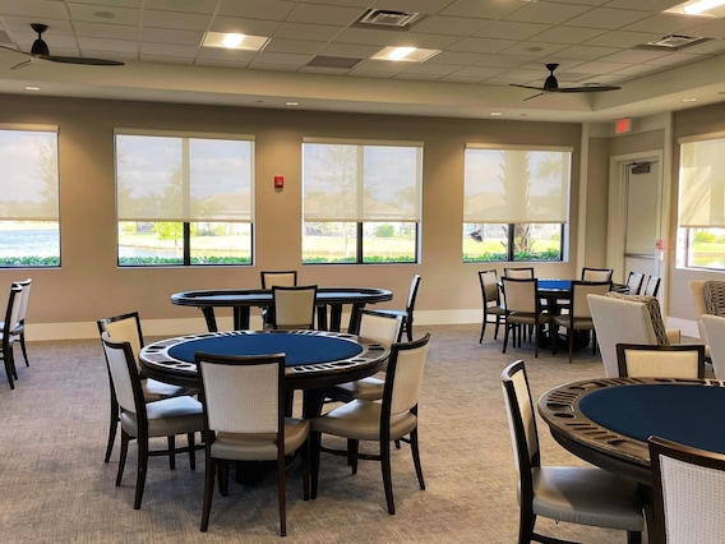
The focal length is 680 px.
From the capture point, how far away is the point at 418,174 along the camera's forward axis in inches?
394

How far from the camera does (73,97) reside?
27.8ft

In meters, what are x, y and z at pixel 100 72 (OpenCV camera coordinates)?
(-3.00, -2.29, 7.72)

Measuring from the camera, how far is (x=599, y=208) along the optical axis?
35.6 feet

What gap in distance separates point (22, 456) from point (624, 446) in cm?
377

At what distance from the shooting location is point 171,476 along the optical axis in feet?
13.3

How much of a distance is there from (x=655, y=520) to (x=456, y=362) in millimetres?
5418

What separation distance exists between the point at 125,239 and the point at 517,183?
583 cm

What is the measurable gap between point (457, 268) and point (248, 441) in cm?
728

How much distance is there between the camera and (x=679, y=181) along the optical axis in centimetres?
943

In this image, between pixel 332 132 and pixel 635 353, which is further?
pixel 332 132

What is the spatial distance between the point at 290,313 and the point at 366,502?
2.98 metres

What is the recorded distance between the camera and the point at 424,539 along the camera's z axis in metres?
3.30

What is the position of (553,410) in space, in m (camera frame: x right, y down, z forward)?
(0.78, 0.56, 2.76)

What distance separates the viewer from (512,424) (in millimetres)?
2696

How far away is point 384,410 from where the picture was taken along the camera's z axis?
3.55 meters

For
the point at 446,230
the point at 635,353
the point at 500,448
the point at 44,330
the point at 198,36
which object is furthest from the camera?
the point at 446,230

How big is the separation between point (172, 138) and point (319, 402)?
6031 millimetres

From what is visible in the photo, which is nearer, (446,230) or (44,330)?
(44,330)

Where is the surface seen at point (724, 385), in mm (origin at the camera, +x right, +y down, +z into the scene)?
(1725, 539, 3236)

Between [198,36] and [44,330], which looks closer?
[198,36]

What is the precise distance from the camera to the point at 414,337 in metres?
9.15

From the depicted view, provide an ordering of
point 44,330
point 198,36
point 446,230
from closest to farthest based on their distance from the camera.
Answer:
point 198,36
point 44,330
point 446,230
